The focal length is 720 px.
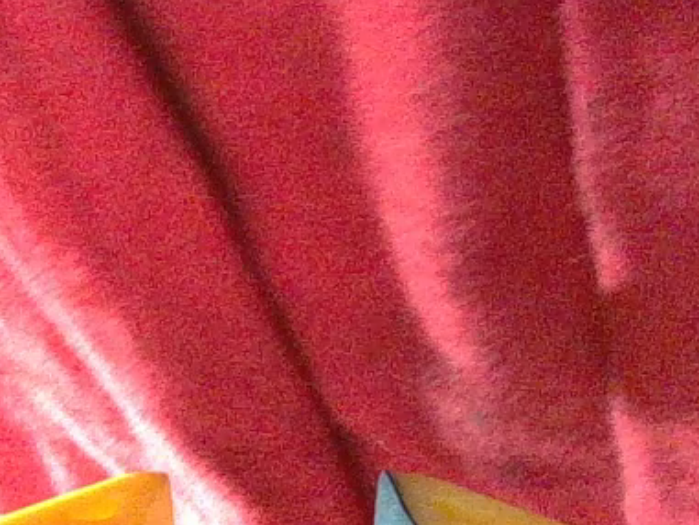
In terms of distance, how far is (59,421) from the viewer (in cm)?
12.7

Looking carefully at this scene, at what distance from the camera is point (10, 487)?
5.25 inches

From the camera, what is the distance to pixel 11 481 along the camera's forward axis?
133 millimetres

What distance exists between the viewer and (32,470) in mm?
133
